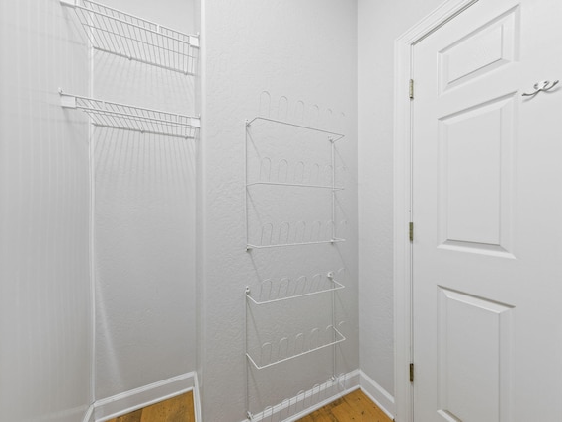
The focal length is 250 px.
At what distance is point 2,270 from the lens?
609 millimetres

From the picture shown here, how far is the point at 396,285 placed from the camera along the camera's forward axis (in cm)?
141

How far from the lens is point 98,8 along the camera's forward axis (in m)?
1.26

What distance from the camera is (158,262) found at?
1508 mm

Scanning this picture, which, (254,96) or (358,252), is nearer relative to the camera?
(254,96)

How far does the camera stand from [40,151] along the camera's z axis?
0.80 m

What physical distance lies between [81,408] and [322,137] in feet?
6.23

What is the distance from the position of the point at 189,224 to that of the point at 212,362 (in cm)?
81

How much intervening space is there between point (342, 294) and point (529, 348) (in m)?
0.83

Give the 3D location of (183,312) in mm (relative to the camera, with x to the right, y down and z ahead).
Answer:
(-644, 664, 1583)

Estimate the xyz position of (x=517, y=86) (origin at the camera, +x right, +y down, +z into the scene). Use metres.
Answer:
(0.88, -0.47, 0.97)

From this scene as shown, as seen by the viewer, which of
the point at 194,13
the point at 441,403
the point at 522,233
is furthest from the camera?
the point at 194,13

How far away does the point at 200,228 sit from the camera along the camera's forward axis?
4.23 feet

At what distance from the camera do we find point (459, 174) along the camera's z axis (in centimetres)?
114

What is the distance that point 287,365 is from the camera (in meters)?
1.41

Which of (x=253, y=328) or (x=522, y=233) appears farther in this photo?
(x=253, y=328)

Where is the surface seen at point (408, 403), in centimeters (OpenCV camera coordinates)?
(68, 103, 136)

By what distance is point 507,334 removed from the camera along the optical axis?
101 centimetres

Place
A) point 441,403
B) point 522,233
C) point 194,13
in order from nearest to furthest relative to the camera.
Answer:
point 522,233 < point 441,403 < point 194,13

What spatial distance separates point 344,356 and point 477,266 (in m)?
0.97

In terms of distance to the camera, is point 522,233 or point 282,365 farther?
point 282,365

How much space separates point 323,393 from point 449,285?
0.99 meters

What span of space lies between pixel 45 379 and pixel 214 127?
3.85ft
